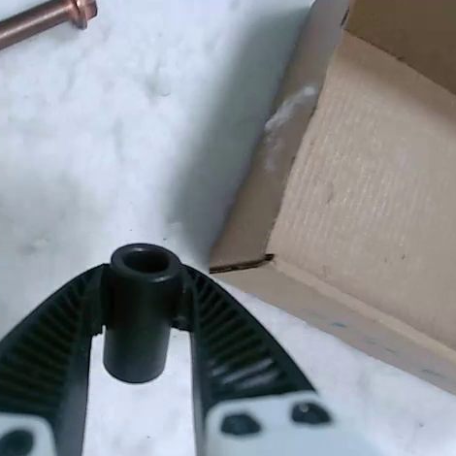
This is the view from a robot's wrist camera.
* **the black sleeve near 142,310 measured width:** 2.0 centimeters
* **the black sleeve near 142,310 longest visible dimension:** 4.1 centimeters
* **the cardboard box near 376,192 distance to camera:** 19.9 centimeters
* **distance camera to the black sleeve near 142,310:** 11.6 centimeters
